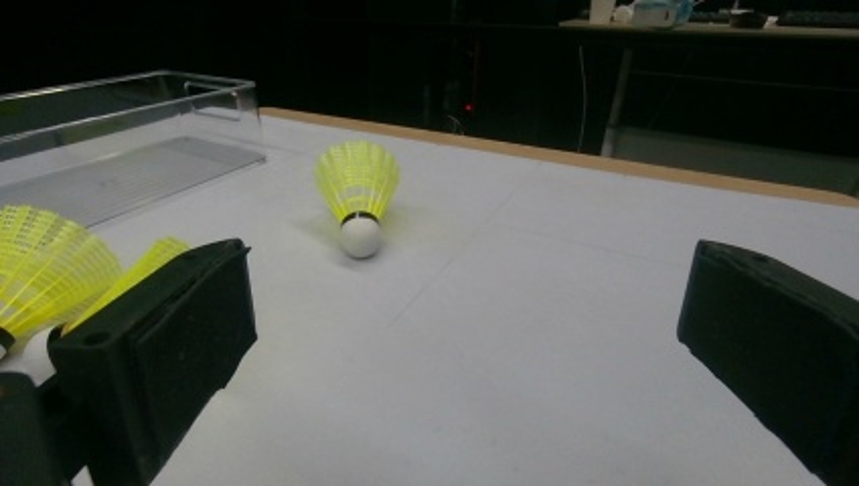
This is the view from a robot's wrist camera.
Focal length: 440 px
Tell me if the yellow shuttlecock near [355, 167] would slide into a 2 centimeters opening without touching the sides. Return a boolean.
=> False
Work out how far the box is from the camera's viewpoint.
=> 32 centimeters
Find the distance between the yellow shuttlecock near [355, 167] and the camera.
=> 31 centimeters
